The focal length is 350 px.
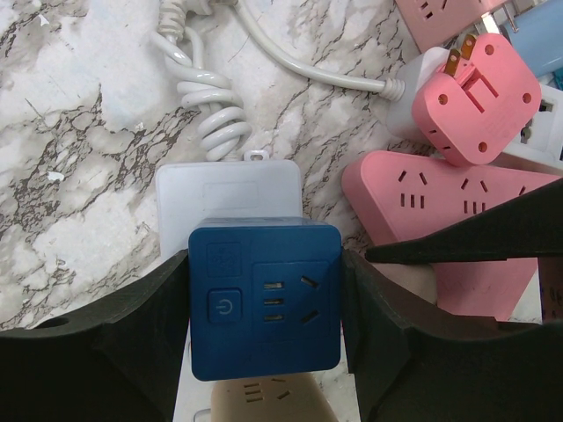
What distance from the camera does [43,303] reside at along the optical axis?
0.20 metres

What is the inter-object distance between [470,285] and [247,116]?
0.549ft

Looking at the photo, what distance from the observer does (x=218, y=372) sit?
130 mm

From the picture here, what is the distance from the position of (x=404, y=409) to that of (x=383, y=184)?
0.14 metres

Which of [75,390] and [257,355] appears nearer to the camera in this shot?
[75,390]

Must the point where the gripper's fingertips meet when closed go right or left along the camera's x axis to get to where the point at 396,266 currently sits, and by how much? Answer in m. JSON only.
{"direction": "right", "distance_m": 0.059}

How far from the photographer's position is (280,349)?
0.13 meters

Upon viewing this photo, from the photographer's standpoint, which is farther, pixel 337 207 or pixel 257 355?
pixel 337 207

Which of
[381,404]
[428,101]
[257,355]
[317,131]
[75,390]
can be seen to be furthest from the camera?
[317,131]

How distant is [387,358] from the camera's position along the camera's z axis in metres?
0.08

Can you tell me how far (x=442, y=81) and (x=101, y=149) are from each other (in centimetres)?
19.6

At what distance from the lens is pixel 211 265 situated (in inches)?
5.03

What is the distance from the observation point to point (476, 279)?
202mm

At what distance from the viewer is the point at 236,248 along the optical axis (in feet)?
0.42

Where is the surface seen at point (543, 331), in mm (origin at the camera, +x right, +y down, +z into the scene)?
(30, 13, 39)

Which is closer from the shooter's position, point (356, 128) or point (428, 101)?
point (428, 101)

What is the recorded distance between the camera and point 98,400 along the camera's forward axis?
6.9cm

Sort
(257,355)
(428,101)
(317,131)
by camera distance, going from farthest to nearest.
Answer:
(317,131)
(428,101)
(257,355)

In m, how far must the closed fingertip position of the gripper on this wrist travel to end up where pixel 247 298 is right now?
0.02

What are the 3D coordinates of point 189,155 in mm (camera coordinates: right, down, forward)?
(-58, -36, 209)

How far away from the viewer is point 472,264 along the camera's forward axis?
20.2 centimetres

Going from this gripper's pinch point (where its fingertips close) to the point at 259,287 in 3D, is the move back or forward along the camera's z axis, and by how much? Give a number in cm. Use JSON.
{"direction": "back", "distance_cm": 1.9}

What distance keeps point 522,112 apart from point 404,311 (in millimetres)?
177

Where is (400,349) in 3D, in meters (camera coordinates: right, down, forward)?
(0.025, 0.029, 0.074)

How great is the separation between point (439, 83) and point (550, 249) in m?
0.12

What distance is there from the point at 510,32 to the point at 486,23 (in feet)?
0.10

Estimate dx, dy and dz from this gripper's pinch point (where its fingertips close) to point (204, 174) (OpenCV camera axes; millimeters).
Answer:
(-35, -40, 32)
